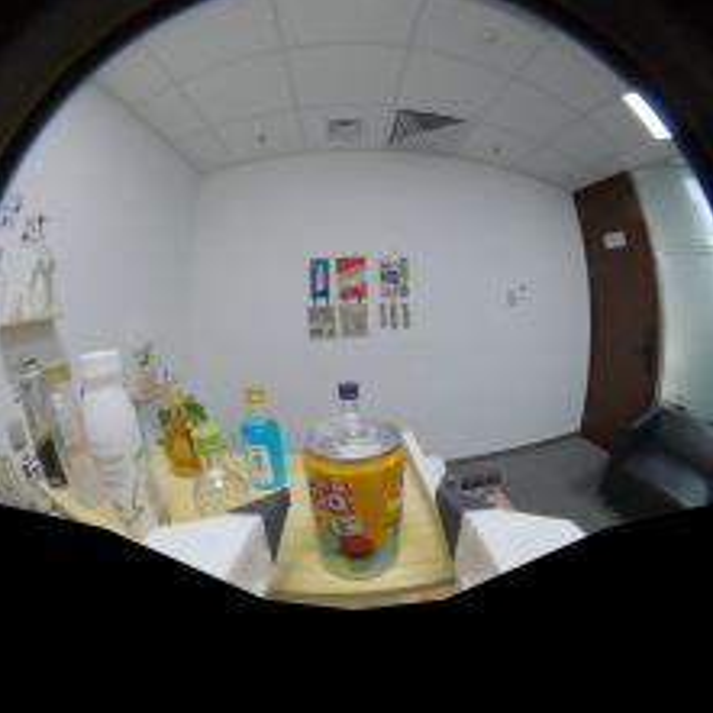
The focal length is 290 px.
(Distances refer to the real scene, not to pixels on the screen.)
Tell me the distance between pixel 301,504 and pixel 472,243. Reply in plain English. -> Roughly 2.17 meters.
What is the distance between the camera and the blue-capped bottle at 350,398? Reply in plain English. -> It's 0.24 meters away.
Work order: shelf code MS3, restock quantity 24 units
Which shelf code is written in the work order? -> The shelf code in the work order is MS3.
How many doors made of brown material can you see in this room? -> One brown door
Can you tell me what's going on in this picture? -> A gripper's two jaws are on either side of a colourful drink can on a light wooden surface with assorted bottles, in a white-walled room with posters, a door and a dark armchair.
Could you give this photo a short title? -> Gripper Reaching for a Drink Can
